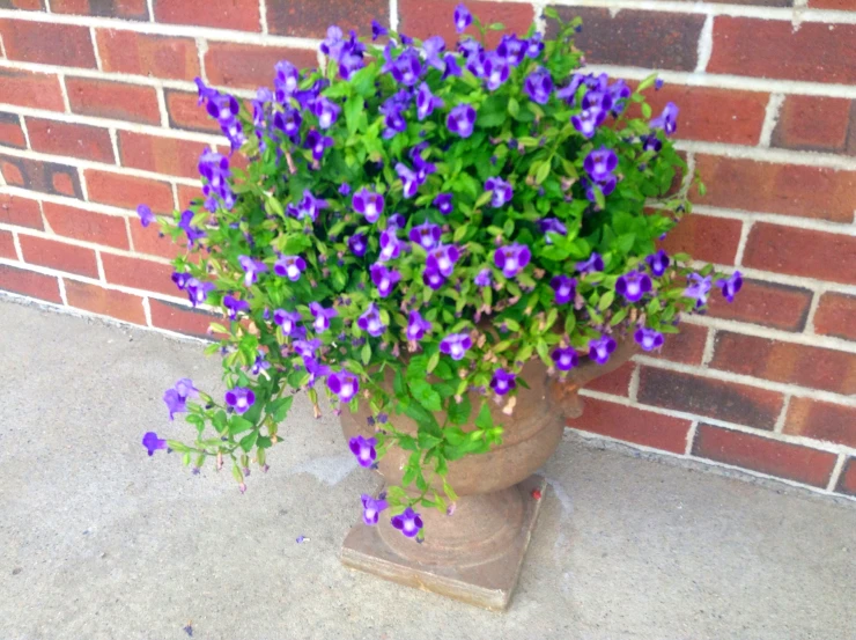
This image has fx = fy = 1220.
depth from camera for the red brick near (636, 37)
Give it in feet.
4.7
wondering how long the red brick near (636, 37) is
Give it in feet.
0.6
